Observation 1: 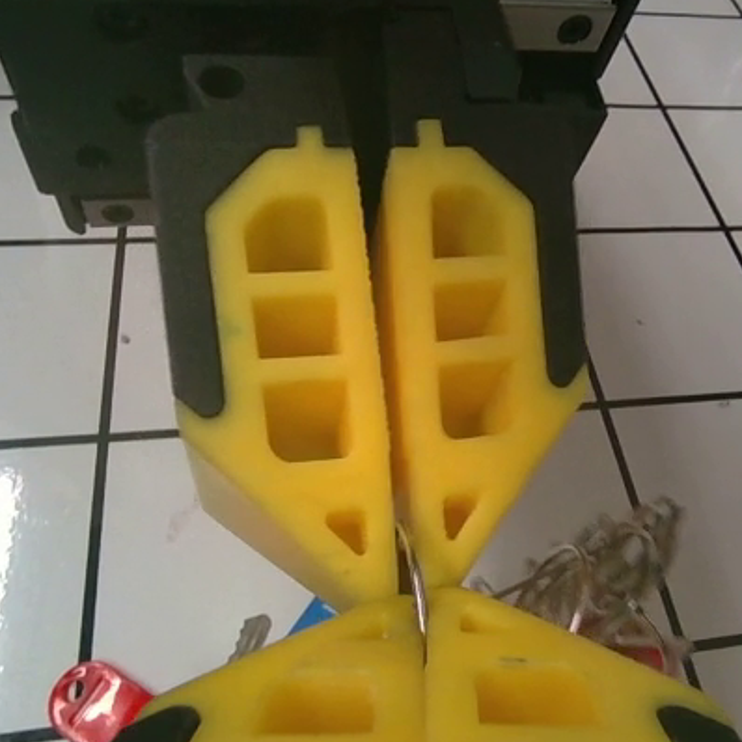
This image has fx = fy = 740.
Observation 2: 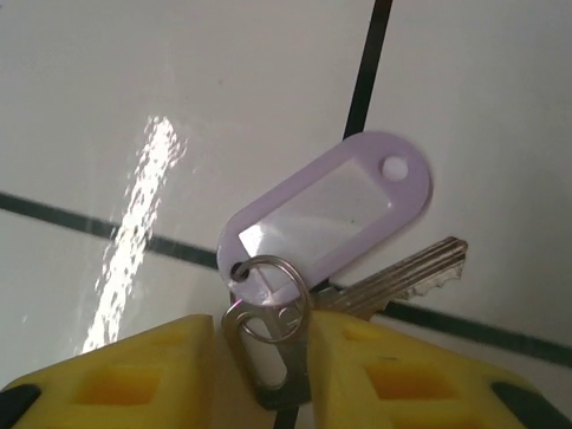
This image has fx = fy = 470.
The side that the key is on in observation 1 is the left.
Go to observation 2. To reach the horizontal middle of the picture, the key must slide left.
